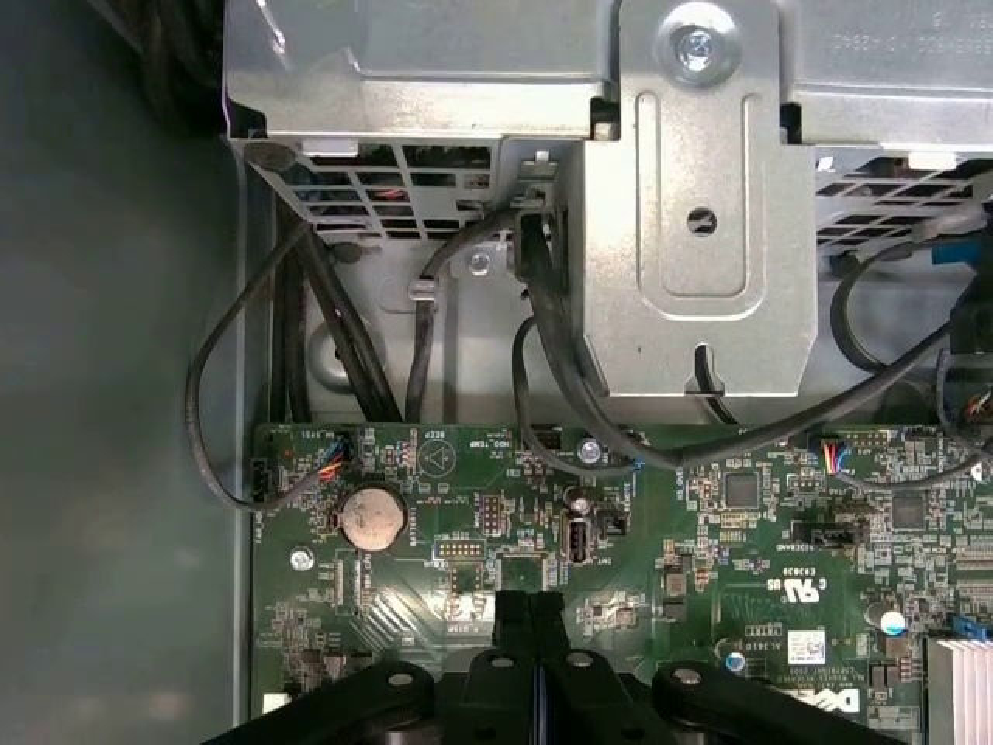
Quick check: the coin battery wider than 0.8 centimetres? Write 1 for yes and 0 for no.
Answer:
1
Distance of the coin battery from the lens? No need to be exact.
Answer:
Around 20 centimetres
